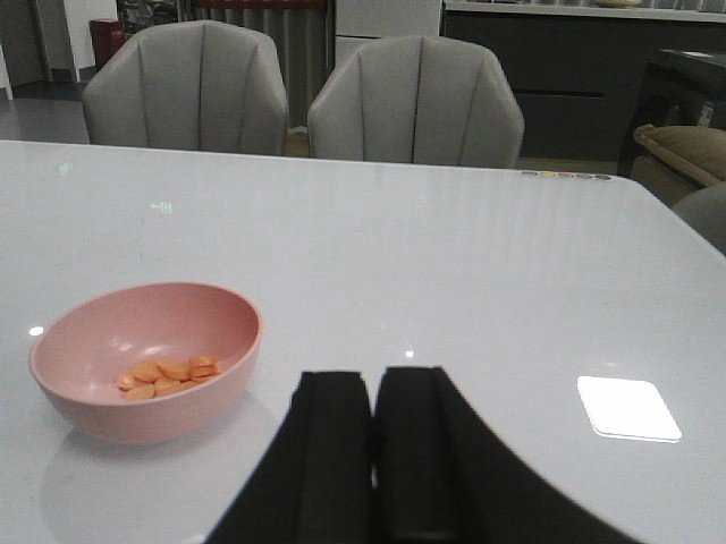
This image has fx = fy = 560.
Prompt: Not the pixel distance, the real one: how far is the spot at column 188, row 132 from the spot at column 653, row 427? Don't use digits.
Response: one hundred twenty-eight centimetres

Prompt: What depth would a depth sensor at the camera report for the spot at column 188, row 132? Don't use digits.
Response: one hundred forty centimetres

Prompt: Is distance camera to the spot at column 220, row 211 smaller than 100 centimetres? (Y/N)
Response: Y

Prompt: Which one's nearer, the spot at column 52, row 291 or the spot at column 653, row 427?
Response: the spot at column 653, row 427

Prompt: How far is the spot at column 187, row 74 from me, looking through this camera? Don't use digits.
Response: one hundred thirty-seven centimetres

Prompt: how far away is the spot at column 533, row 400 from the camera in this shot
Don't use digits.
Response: forty centimetres

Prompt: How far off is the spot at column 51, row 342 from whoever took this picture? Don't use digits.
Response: thirty-six centimetres

